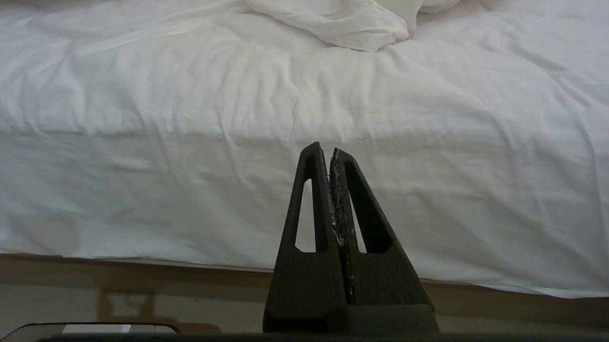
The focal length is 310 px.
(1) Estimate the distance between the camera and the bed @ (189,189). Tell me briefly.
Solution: Roughly 37.1 centimetres.
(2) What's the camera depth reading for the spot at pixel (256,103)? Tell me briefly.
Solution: Its depth is about 33.3 centimetres.
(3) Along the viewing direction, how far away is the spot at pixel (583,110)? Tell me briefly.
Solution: Looks like 30.9 centimetres.
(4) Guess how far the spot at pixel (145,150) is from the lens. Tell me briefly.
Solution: I'd estimate 35.2 centimetres.
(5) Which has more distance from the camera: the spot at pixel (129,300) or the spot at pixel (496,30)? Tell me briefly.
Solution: The spot at pixel (129,300) is the more distant one.
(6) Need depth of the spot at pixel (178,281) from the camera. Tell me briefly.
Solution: Its depth is about 75.7 centimetres.
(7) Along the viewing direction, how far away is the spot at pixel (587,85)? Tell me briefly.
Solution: 32.7 centimetres.
